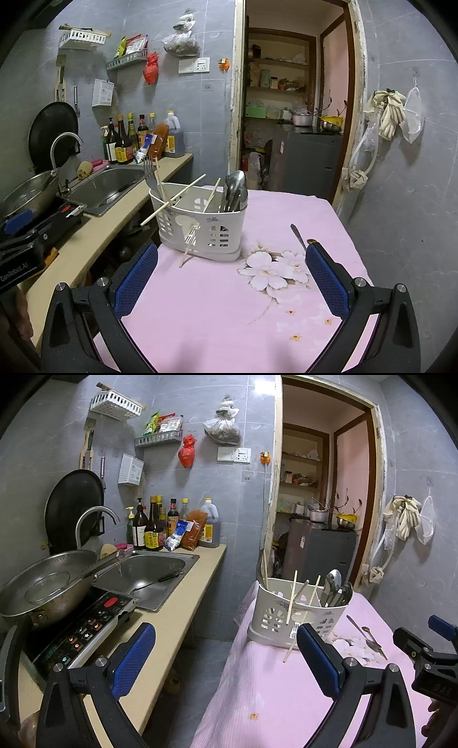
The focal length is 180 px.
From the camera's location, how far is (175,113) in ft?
2.851

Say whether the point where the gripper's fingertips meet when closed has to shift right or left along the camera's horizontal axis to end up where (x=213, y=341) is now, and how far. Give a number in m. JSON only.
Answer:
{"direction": "left", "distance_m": 0.027}

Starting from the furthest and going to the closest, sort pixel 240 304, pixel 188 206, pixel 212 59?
pixel 212 59 > pixel 188 206 > pixel 240 304

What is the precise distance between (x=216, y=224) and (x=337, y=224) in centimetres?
38.8

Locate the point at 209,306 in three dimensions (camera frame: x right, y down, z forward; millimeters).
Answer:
(-35, 186, 247)

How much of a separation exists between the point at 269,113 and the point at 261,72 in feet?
1.790

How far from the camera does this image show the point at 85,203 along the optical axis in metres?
0.614

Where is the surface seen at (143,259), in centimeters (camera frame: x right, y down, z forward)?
(-4.9, 3.7, 8.5)

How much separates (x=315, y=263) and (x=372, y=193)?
3.343 ft

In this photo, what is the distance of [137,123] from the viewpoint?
91.0 centimetres

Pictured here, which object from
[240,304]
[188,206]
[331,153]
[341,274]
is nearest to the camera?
[341,274]

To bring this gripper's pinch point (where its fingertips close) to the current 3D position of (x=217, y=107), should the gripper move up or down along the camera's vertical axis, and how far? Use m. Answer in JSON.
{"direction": "up", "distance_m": 0.487}

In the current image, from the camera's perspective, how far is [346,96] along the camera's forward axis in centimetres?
104.6

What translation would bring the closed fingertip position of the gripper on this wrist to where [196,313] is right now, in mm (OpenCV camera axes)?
(-56, 156, 103)

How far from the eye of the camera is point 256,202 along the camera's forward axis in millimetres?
536

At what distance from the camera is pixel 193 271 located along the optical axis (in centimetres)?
30.9

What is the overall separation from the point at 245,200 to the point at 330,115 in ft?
5.488

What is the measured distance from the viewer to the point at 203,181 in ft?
3.426

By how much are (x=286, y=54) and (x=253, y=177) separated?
1634mm

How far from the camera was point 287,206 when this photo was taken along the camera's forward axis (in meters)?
0.532

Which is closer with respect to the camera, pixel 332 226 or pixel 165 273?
pixel 165 273

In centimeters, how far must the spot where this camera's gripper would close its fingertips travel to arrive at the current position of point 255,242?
27.9

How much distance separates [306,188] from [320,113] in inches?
39.87

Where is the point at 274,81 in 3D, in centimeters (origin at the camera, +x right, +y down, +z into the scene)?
(53.0, -134.4, 176.7)

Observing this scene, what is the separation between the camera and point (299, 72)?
66.97 inches

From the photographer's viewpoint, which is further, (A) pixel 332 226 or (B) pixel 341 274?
(A) pixel 332 226

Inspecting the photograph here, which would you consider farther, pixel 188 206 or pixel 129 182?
pixel 129 182
